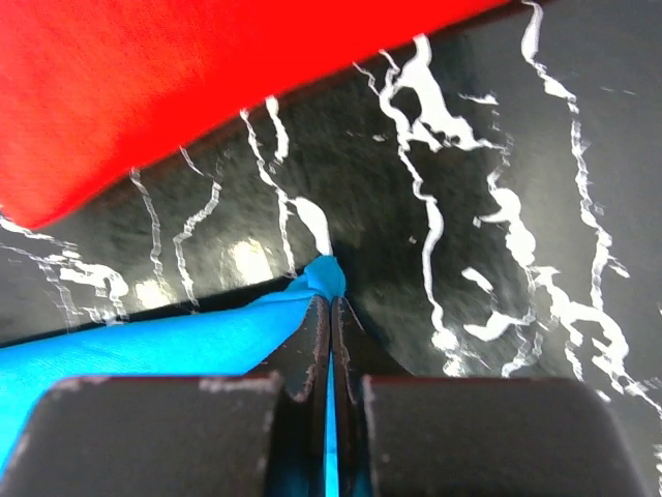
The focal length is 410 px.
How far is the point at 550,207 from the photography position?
139 mm

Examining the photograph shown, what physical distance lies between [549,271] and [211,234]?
5.13 inches

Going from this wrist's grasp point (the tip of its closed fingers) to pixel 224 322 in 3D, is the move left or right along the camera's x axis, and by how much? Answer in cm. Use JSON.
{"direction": "left", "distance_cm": 4.3}

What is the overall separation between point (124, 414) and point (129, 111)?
0.396 ft

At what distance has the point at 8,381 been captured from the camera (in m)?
0.191

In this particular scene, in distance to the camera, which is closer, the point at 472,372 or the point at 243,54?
the point at 243,54

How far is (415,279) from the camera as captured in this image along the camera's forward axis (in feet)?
0.510

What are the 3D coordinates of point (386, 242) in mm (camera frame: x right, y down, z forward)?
(19, -4, 153)

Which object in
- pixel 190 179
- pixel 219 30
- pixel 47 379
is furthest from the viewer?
pixel 47 379

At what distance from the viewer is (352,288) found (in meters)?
0.161

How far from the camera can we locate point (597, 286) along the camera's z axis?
0.472 feet

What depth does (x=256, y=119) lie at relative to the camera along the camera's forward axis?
0.147 metres

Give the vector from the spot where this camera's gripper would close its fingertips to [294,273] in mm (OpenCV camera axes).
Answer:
(-15, -11, 15)

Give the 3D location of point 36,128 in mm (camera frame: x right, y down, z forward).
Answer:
(-97, -40, 130)

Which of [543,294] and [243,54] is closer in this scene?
[243,54]

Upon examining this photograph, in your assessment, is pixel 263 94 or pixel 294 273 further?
pixel 294 273

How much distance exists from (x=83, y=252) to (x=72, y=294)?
0.024 metres

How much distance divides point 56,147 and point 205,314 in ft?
0.271

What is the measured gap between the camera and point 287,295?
16.3 cm

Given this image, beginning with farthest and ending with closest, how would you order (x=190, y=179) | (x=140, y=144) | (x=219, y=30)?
(x=190, y=179) > (x=140, y=144) > (x=219, y=30)

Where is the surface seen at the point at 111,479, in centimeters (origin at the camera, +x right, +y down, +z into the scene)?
(-1.6, 1.7, 2.9)

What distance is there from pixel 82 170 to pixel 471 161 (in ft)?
0.444

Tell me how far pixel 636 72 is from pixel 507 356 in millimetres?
105

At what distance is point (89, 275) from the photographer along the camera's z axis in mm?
183

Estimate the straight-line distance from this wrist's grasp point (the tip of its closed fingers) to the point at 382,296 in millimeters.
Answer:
23

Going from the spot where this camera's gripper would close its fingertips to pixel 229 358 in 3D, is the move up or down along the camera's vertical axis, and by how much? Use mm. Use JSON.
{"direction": "down", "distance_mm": 24}

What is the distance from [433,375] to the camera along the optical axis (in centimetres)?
16.7
